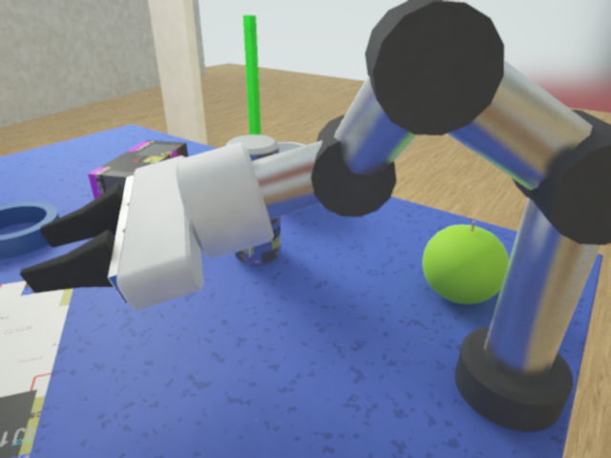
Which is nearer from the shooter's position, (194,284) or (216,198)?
(194,284)

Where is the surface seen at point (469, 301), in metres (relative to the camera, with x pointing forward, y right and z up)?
(0.393, 0.151, -0.067)

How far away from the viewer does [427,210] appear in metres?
0.592

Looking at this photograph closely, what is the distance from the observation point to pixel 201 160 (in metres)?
0.278

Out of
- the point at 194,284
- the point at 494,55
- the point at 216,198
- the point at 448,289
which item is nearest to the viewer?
the point at 494,55

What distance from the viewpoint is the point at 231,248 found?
28.7cm

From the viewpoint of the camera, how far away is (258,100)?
231.4 centimetres

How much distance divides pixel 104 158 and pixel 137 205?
53.6 cm

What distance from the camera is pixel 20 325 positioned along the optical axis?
38.3 cm

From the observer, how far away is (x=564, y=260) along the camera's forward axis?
242mm

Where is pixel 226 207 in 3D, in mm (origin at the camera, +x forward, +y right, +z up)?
(267, -49, 13)

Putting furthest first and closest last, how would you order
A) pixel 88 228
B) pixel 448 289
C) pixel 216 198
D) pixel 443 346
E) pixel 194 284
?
pixel 448 289, pixel 443 346, pixel 88 228, pixel 216 198, pixel 194 284

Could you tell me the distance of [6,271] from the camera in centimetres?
45.6

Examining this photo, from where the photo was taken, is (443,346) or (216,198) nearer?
(216,198)

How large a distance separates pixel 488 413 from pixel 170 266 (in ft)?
0.777

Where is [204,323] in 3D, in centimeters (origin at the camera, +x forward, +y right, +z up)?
(38.7, -9.2, -8.6)

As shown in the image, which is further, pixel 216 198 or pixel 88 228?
pixel 88 228

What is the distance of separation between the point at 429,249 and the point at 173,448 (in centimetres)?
27.1

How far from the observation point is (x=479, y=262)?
37.3 cm

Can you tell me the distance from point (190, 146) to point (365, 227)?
43.7 cm

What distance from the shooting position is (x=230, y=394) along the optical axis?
32.0cm

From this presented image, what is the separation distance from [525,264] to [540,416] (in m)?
0.109

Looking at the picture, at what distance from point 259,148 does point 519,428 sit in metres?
0.308
